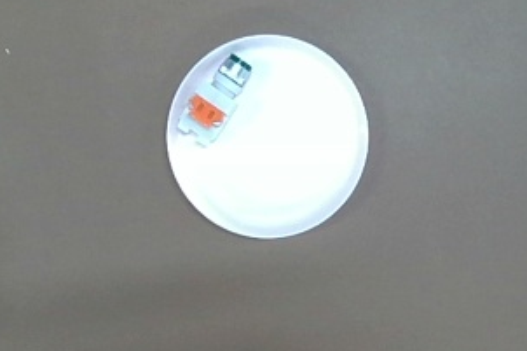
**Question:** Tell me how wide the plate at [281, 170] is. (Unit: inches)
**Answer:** Around 7.3 in.

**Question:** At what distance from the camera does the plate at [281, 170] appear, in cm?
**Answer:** Around 63.2 cm.

